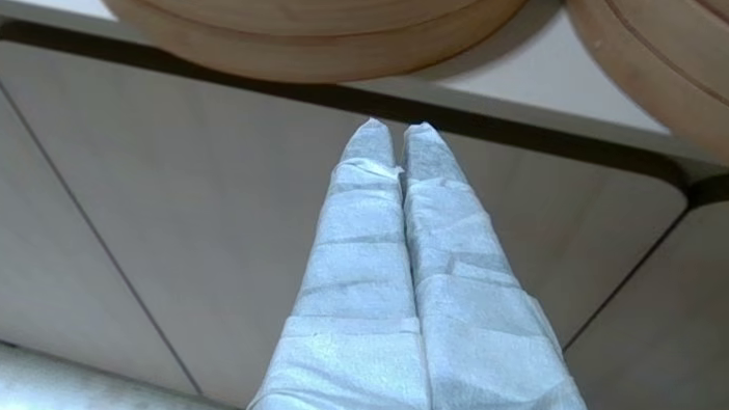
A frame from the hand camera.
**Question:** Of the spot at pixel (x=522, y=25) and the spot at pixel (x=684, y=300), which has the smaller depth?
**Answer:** The spot at pixel (x=522, y=25)

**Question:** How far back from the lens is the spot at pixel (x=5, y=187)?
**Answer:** About 23.3 inches

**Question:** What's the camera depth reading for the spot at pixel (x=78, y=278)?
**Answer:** About 30.5 inches

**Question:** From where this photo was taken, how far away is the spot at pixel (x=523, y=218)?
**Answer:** About 15.9 inches

